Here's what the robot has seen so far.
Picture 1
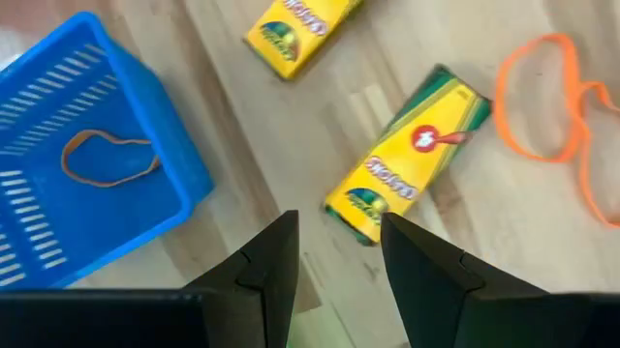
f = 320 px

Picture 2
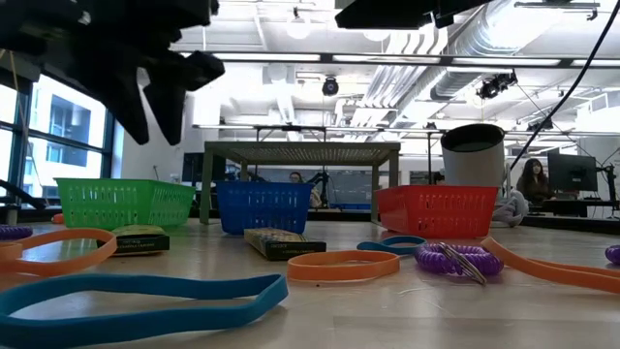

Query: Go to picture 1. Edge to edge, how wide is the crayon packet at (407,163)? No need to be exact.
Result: 4 centimetres
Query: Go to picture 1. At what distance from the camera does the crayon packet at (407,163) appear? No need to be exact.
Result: Close to 17 centimetres.
